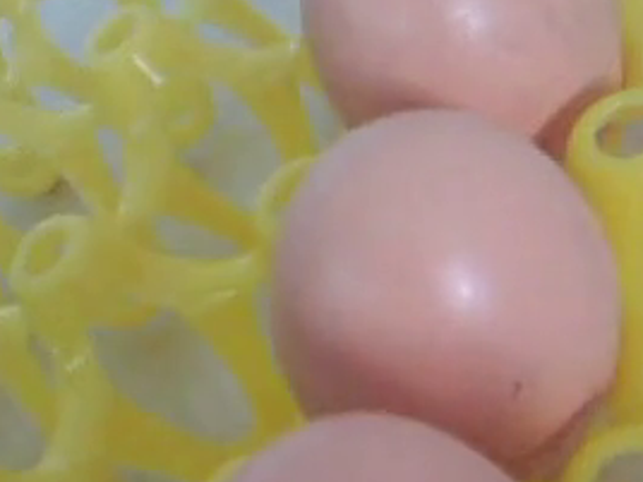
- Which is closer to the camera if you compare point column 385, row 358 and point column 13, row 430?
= point column 385, row 358
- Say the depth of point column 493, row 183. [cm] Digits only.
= 13.7
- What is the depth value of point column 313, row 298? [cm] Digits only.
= 13.6
